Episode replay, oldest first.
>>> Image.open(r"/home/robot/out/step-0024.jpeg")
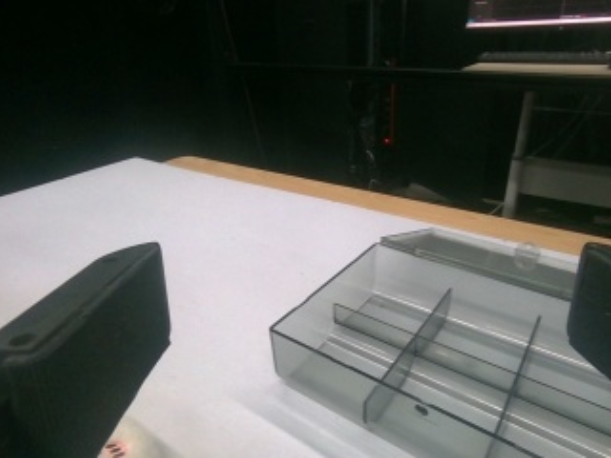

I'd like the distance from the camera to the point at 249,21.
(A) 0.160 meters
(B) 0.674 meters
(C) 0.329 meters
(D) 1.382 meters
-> D
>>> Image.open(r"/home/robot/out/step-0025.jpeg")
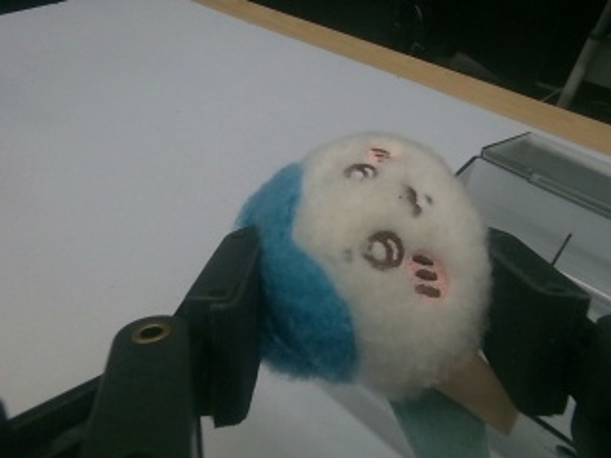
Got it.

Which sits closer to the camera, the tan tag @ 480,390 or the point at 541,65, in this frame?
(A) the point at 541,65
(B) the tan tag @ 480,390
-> B
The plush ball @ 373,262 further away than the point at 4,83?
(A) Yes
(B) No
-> B
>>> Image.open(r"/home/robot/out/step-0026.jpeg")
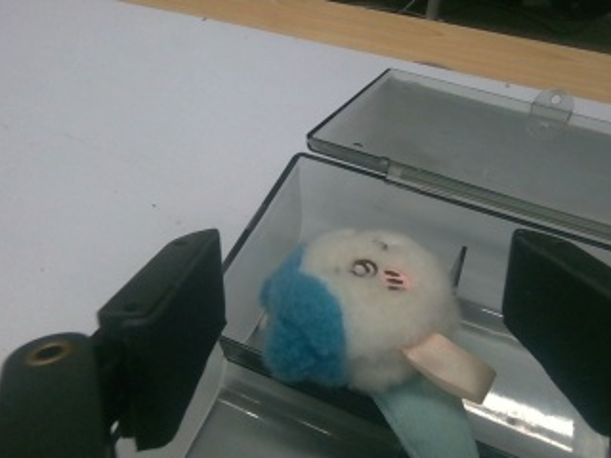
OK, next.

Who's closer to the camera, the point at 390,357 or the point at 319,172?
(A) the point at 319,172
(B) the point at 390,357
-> B
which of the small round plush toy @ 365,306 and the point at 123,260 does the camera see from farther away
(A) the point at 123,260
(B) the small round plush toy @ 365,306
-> A
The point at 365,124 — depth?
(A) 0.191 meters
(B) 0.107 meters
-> A
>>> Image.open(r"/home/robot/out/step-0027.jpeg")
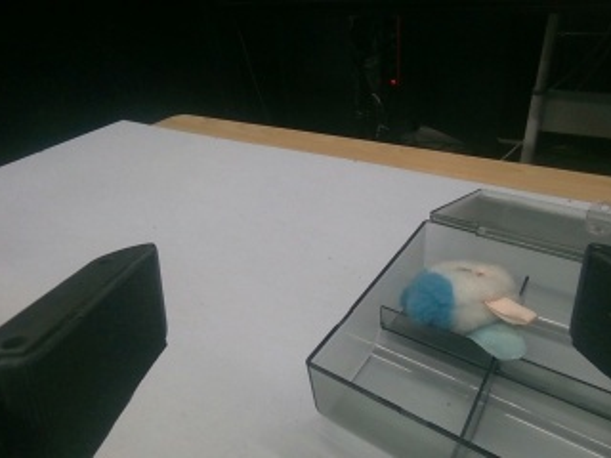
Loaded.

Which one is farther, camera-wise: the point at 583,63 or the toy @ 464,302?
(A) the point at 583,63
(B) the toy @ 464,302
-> A
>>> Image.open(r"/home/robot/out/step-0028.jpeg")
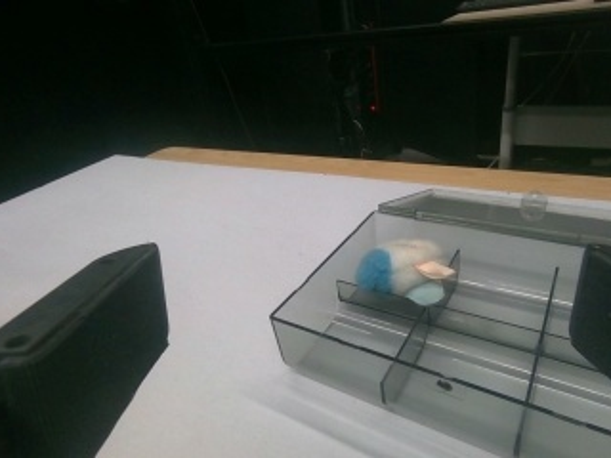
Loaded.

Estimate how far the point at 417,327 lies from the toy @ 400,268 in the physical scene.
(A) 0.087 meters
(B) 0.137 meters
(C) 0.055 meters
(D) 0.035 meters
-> D
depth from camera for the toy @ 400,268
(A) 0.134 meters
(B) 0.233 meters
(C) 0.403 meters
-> B
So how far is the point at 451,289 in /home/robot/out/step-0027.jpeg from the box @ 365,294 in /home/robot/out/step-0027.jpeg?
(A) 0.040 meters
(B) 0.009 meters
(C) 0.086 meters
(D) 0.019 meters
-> A
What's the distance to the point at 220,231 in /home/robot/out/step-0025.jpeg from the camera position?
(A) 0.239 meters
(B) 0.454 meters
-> A
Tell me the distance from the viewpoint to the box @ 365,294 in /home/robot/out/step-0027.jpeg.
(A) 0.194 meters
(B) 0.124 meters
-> A
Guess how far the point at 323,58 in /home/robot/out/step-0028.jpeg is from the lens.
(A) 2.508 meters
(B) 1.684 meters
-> B
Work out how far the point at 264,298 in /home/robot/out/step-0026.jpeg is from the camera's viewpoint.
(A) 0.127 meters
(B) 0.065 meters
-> A
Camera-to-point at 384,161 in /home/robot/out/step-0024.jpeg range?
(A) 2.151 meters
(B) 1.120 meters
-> A
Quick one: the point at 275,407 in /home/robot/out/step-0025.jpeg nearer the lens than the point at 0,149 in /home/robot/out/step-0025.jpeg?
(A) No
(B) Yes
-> B
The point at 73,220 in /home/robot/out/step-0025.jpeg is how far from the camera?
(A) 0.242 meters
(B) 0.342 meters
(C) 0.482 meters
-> A
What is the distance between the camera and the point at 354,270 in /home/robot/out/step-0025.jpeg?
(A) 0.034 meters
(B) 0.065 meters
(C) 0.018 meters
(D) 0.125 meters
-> B
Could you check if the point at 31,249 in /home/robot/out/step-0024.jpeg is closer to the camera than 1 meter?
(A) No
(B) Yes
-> B
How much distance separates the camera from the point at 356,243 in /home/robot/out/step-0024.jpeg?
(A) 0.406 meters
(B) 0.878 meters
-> A
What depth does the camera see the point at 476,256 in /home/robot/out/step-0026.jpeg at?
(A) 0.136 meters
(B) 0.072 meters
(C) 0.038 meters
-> A
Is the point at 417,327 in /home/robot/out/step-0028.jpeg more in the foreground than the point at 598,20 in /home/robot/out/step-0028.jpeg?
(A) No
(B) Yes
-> B
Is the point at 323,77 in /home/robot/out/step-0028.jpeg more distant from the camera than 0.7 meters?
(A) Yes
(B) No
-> A
